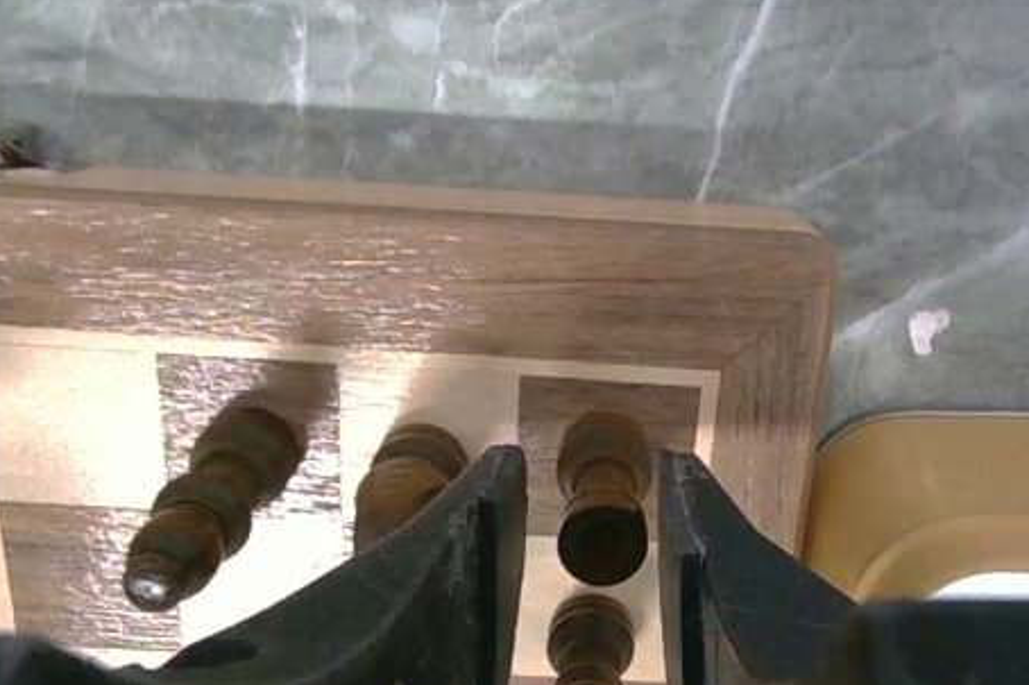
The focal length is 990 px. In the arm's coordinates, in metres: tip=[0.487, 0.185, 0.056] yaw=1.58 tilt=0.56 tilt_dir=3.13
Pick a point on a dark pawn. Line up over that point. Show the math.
Dark pawn: at (585, 661)
Where the gripper would land: (591, 470)
Error right in the image ≈ -0.001 m
Error up in the image ≈ -0.038 m
Image right, in the arm's axes = (cos(yaw), sin(yaw)) = (cos(1.58), sin(1.58)) = (-0.009, 1.000)
Image up, in the arm's axes = (-sin(yaw), cos(yaw)) = (-1.000, -0.009)
Move = error right × image right + error up × image up = -0.001 × (-0.009, 1.000) + (-0.038) × (-1.000, -0.009) = (0.038, -0.001) m
Target = tip + move = (0.487, 0.185) + (0.038, -0.001) = (0.525, 0.184) m
Distance to move = √(0.038² + (-0.001)²) = 0.038 m
Lined up already (within 0.02 m)? 0.038 ≥ 0.02, so no
